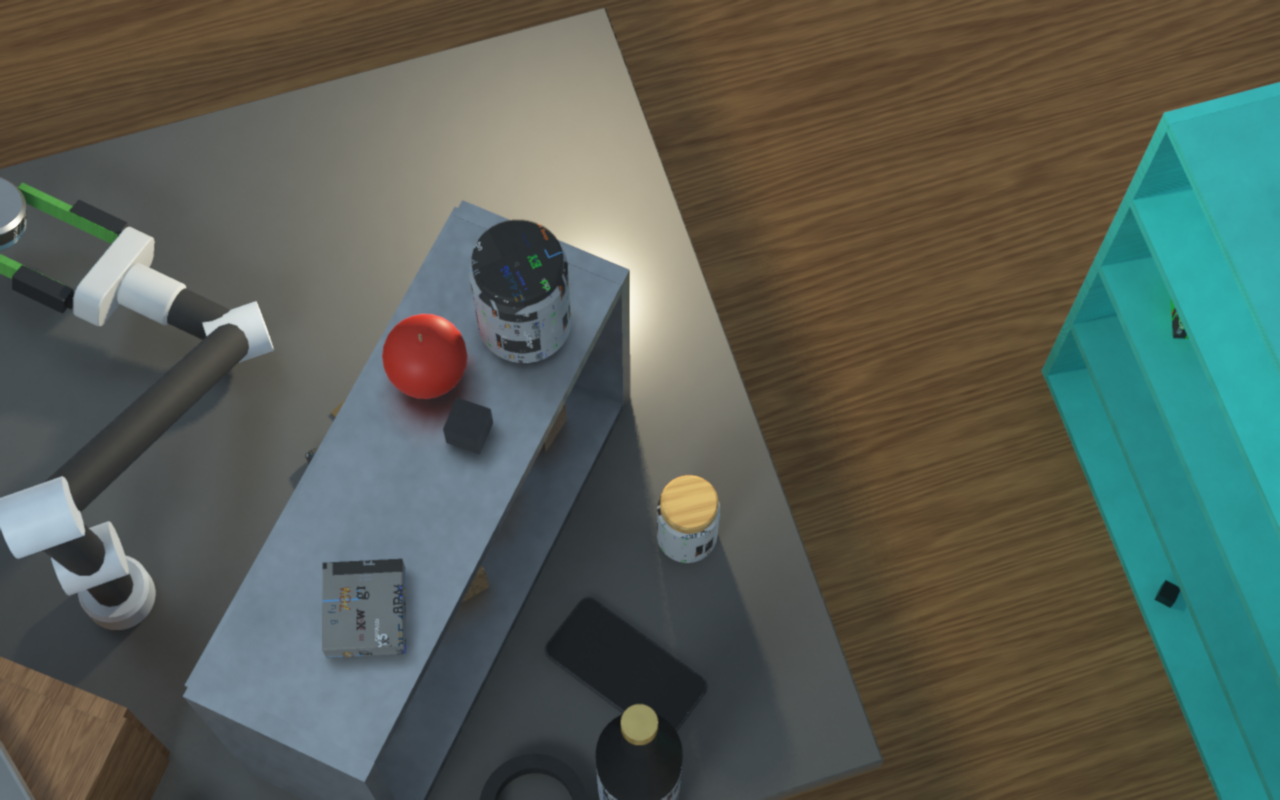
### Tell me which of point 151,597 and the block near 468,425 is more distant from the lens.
Of point 151,597 and the block near 468,425, the more remote from the camera is point 151,597.

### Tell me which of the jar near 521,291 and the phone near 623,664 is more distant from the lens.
Of the jar near 521,291 and the phone near 623,664, the more remote from the camera is the phone.

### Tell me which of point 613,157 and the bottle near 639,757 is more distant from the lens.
Of point 613,157 and the bottle near 639,757, the more remote from the camera is point 613,157.

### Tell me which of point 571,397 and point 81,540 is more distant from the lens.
Of point 571,397 and point 81,540, the more remote from the camera is point 571,397.

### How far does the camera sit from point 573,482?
The depth of point 573,482 is 1.98 meters.

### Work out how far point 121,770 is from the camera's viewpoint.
From the viewpoint of this photo, point 121,770 is 1.76 meters away.

